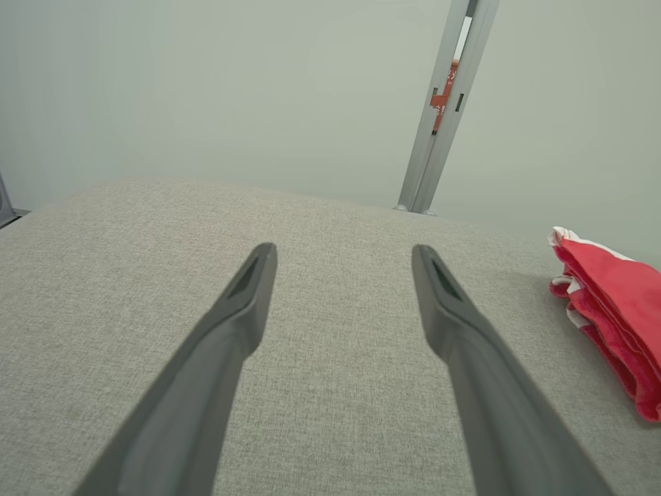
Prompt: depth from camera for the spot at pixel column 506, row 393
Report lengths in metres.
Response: 0.061

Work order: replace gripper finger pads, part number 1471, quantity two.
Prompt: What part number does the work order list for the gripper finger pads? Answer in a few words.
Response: Part number 1471

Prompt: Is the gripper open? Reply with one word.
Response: Yes

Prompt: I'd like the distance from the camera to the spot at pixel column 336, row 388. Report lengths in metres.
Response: 0.216

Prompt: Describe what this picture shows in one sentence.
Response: Two grey gripper fingers reach over a speckled grey surface with a folded red and white cloth at the right, and a metal post stands against a pale wall behind.

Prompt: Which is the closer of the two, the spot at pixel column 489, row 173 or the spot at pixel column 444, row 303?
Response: spot at pixel column 444, row 303

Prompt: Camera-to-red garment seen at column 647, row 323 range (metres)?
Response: 0.236

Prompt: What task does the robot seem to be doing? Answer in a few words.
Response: Possibly handling or folding cloth

